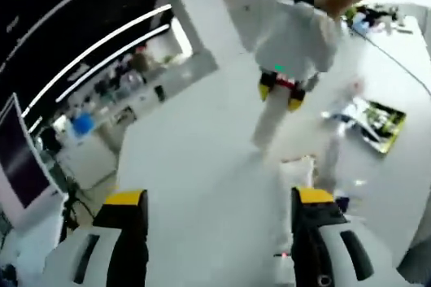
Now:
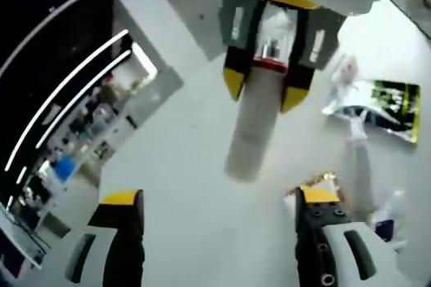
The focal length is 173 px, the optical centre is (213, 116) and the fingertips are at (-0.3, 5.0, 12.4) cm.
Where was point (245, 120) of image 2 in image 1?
[267, 113]
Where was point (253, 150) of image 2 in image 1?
[268, 132]
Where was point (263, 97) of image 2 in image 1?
[279, 101]
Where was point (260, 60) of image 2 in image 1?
[280, 80]
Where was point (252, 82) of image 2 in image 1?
[273, 92]
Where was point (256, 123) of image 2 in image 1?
[273, 116]
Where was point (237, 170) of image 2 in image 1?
[257, 142]
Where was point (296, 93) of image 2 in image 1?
[296, 102]
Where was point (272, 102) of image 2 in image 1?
[283, 104]
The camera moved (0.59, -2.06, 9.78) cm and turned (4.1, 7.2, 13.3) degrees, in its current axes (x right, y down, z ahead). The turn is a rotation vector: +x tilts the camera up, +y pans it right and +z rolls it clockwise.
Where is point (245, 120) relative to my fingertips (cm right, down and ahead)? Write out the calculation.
Match in image 1: (267, 113)
Lens distortion: small
Corrected for the turn = (267, 113) rotated by (-4.1, -7.2, -13.3) degrees = (243, 116)
Shift in y = 116 - 120 = -4 px, too small to triangulate
Depth ≈ 16.2 cm
Right of the camera = (x - centre x) * depth / focal length = (245 - 213) * 16.2 / 173 = 3.0 cm
Down from the camera = (y - centre y) * depth / focal length = (120 - 116) * 16.2 / 173 = 0.4 cm
From the fingertips = (right, down, depth) - fingertips = (3.0, 0.4, 16.2) - (-0.3, 5.0, 12.4) = (3.3, -4.6, 3.8) cm
Is that point where the fingertips would close? no
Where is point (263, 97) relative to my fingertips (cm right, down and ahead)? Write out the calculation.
Match in image 1: (279, 101)
Lens distortion: too large to triangulate
Depth ≈ 15.3 cm
Right of the camera ≈ 4.6 cm
Down from the camera ≈ -1.8 cm
From the fingertips = (right, down, depth) - fingertips = (4.6, -1.8, 15.3) - (-0.3, 5.0, 12.4) = (4.9, -6.8, 2.9) cm
Is that point where the fingertips would close? no
